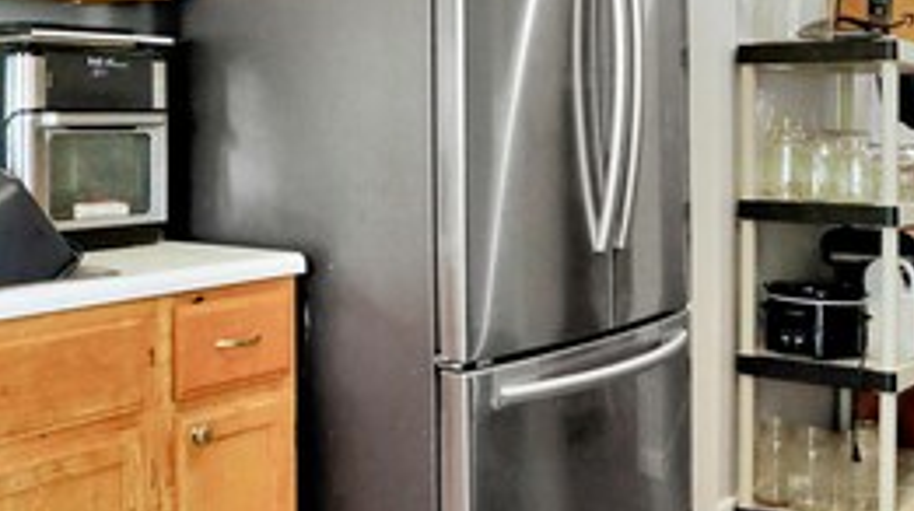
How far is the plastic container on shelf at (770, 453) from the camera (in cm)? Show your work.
Opposite edges: (769, 412), (768, 506)
True size ≈ 28.5 cm
Apparent size = √((769 - 768)² + (506 - 412)²) = 94 px
Focal length ≈ 1210 px
Depth = focal length × true size / apparent size = 1210 × 28.5 / 94 = 366.9 cm
